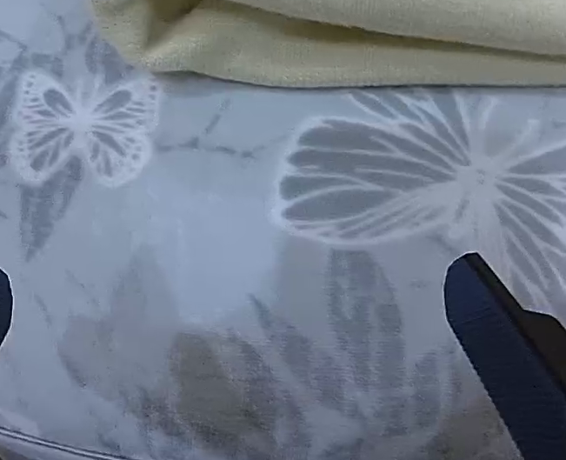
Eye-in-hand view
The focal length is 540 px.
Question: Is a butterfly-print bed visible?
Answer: Yes

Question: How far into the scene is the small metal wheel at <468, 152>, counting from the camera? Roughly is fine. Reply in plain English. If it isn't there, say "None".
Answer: None

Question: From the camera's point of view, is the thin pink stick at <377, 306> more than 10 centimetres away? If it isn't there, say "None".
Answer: None

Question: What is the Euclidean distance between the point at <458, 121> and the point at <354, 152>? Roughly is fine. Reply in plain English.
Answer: As the crow flies, the point at <458, 121> to the point at <354, 152> is 5 centimetres.

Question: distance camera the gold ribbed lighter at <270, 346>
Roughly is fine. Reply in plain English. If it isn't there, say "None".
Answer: None

